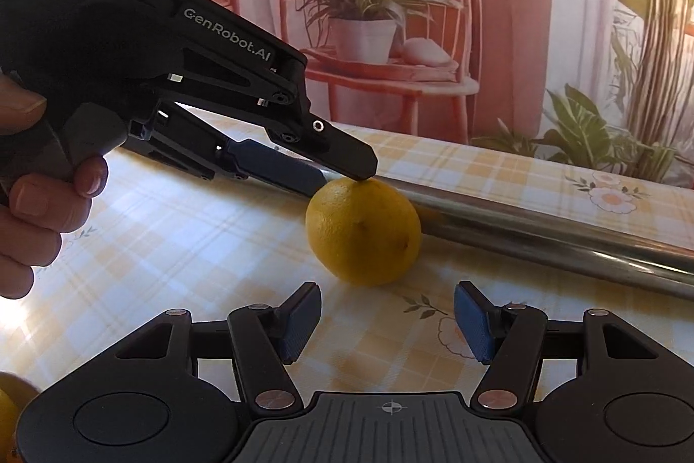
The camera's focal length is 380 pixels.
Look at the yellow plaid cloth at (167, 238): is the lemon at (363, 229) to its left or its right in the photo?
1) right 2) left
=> 1
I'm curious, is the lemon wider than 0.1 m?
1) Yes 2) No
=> 2
